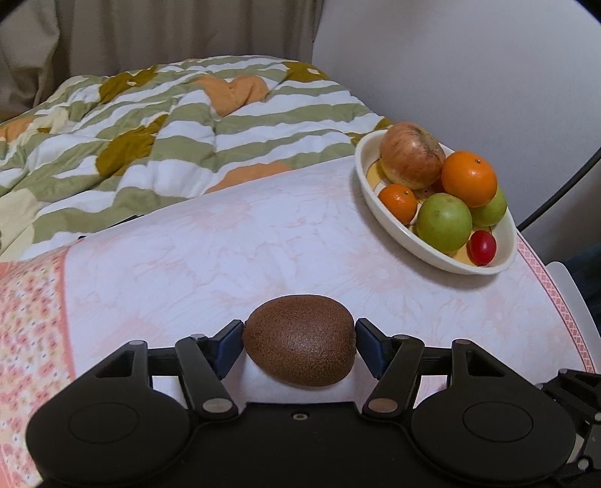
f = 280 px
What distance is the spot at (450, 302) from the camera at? The scene depth at the spot at (450, 302) is 21.7 centimeters.
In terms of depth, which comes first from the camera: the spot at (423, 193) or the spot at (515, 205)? The spot at (423, 193) and the spot at (515, 205) differ in depth, and the closer of them is the spot at (423, 193).
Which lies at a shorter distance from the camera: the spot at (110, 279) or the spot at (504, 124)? From the camera's viewpoint, the closer of the spot at (110, 279) and the spot at (504, 124) is the spot at (110, 279).
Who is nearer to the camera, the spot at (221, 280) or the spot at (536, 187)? Looking at the spot at (221, 280) and the spot at (536, 187), what sits nearer the lens is the spot at (221, 280).
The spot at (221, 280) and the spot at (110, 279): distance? The distance separating the spot at (221, 280) and the spot at (110, 279) is roughly 8.7 centimeters.
